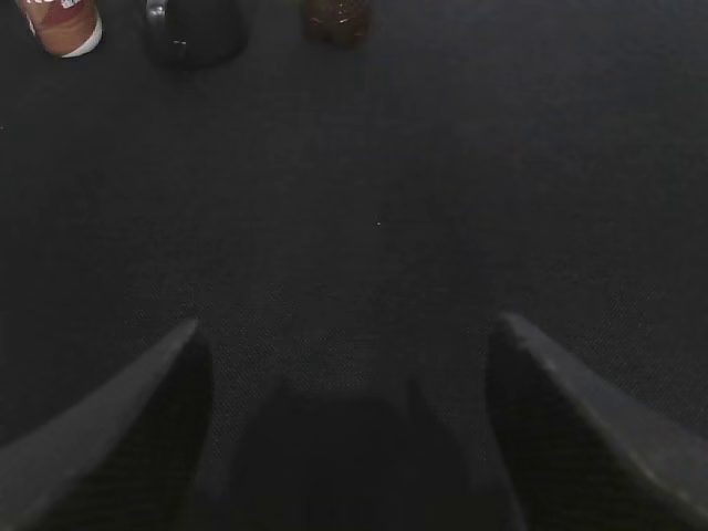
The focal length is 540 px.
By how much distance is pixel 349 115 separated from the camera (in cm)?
32.2

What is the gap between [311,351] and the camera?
23.8cm

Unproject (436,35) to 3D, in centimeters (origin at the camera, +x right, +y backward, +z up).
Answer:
(5.3, -36.0, 13.8)

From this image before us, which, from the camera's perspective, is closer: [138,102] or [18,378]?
[18,378]

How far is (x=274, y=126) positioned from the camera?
1.046ft

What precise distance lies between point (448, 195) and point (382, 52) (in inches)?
4.92

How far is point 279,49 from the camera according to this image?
360 mm

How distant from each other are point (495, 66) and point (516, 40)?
0.031 metres

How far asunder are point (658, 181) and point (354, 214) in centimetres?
15.8

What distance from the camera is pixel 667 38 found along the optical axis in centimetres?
34.8

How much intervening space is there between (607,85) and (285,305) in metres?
0.232

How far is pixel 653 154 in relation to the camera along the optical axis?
0.294m

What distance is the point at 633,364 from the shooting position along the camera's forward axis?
22.9cm

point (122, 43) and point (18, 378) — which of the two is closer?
point (18, 378)

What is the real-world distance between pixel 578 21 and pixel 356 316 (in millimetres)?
259

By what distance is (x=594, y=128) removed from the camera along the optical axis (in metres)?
0.306

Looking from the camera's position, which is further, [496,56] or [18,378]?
[496,56]

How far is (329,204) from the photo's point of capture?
0.284 meters

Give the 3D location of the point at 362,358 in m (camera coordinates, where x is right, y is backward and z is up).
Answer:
(0.003, -0.235, -0.049)

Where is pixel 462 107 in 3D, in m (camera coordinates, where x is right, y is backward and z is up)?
(0.063, -0.320, 0.081)

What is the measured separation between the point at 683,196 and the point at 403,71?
6.80 inches
